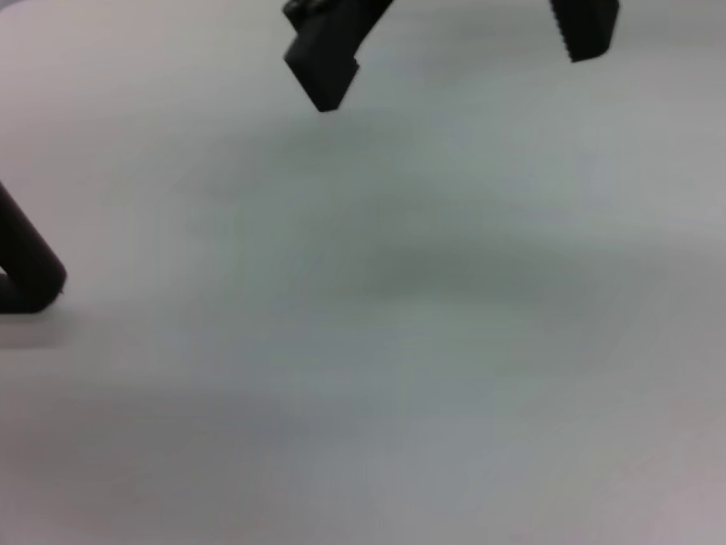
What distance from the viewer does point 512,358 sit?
0.282m

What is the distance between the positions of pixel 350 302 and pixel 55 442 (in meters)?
0.123

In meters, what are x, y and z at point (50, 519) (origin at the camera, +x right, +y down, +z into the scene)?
(-0.102, 0.080, 0.246)

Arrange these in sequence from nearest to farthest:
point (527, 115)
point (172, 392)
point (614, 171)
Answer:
1. point (172, 392)
2. point (614, 171)
3. point (527, 115)

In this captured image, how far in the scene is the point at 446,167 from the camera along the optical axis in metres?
0.388

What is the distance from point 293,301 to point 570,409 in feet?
0.394

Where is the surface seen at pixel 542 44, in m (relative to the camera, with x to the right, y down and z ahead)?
(0.114, -0.146, 0.491)

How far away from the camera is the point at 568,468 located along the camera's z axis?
244mm

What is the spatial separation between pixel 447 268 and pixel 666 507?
13.1cm

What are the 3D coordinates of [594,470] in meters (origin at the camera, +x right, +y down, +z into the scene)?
(0.073, 0.063, 0.243)

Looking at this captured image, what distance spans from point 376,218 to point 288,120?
0.388ft

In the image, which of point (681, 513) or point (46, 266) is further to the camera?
point (46, 266)

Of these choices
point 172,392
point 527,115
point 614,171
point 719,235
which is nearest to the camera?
point 172,392

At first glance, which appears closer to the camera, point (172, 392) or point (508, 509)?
point (508, 509)

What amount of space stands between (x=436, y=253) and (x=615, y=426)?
11.2cm

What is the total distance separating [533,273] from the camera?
319 millimetres

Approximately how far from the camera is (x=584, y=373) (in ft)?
0.898

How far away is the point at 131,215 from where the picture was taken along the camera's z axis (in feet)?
1.250

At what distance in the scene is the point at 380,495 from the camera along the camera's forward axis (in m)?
0.242

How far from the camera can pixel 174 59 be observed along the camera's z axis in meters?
0.533

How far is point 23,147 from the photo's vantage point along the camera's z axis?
451 mm

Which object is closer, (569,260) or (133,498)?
(133,498)

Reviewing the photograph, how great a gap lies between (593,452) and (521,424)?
0.024 m
